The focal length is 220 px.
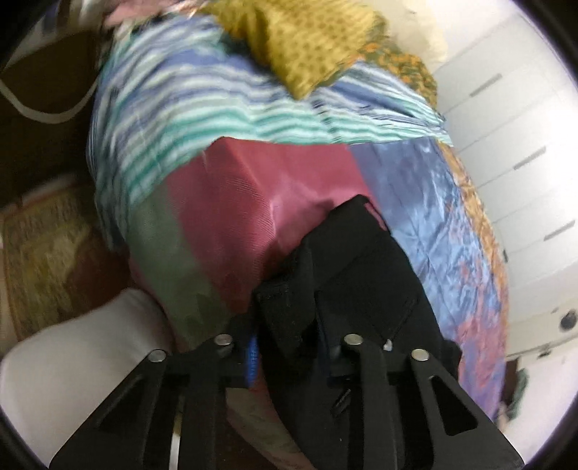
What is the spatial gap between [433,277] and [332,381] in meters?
0.305

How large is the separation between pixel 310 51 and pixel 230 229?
25.3 cm

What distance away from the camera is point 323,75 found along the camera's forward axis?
0.224 metres

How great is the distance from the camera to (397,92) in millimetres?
412

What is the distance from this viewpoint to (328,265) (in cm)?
13.3

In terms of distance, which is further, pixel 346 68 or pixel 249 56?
pixel 346 68

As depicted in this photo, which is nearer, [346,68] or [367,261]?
[367,261]

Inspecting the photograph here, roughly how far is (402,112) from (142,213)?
1.895 ft

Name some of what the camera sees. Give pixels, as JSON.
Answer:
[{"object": "patterned rug", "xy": [43, 246]}]

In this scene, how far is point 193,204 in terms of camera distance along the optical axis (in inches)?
5.15

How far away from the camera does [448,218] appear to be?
0.405m

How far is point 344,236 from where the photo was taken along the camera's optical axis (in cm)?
14.3

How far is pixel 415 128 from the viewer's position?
466mm

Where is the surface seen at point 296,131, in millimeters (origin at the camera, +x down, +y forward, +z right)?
(-113, 215, 9)

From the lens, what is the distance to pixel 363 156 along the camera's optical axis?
0.892 feet

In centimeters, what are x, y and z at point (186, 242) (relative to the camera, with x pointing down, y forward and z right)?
(0.2, 12.9, -6.2)

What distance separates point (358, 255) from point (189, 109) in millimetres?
170
